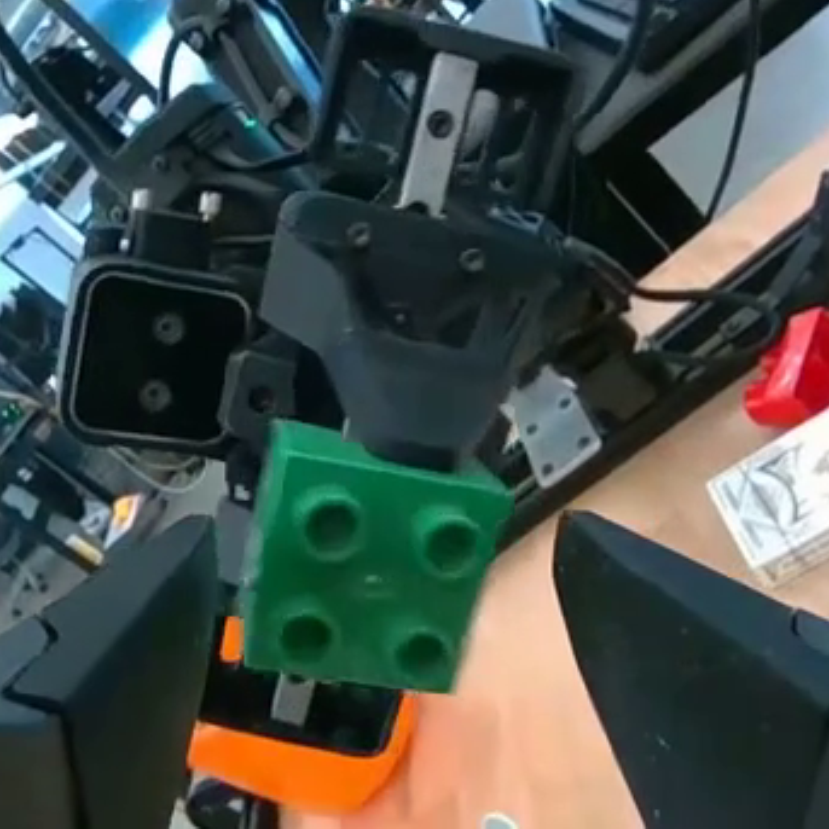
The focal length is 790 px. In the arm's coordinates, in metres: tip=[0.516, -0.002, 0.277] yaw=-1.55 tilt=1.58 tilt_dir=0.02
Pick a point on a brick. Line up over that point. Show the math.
Brick: pixel (363, 552)
Going straight down, the gripper lands at: (380, 538)
Offset right in the picture ≈ 0.000 m
Offset up in the picture ≈ -0.009 m
Picture right, in the arm's axes = (cos(yaw), sin(yaw)) = (cos(-1.55), sin(-1.55)) = (0.021, -1.000)
Picture up, in the arm's axes = (-sin(yaw), cos(yaw)) = (1.000, 0.021)
Move = offset right * picture right + offset up * picture up = 0.000 * (0.021, -1.000) + (-0.009) * (1.000, 0.021) = (-0.009, 0.000) m
Target = tip + move = (0.516, -0.002) + (-0.009, 0.000) = (0.507, -0.002) m
Distance to move = sqrt((-0.009)^2 + 0.000^2) = 0.009 m
Lined up to begin with (within 0.02 m)? 0.009 < 0.02, so yes
